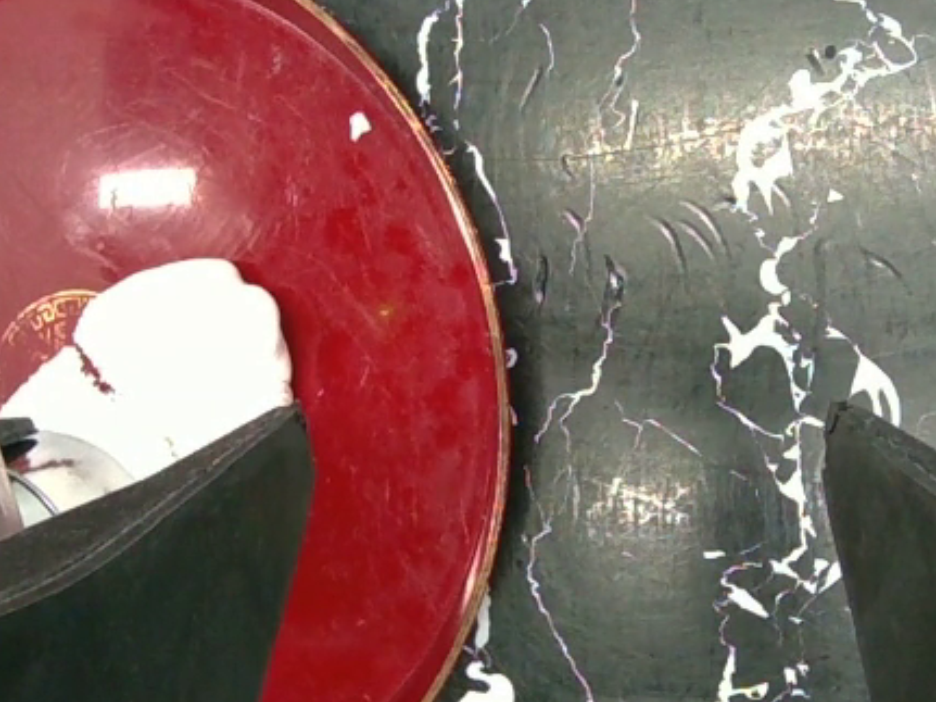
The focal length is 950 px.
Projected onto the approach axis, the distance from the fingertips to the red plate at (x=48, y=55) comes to 178 mm.
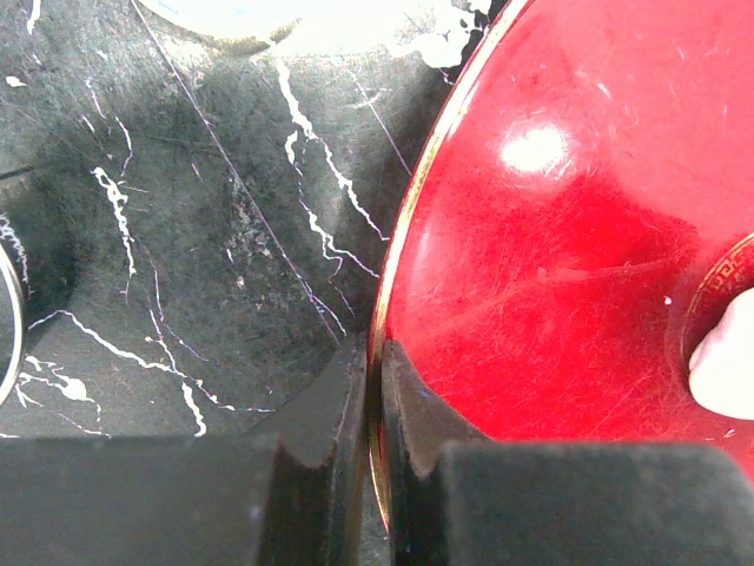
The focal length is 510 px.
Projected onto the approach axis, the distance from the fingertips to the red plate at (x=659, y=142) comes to 44 mm.
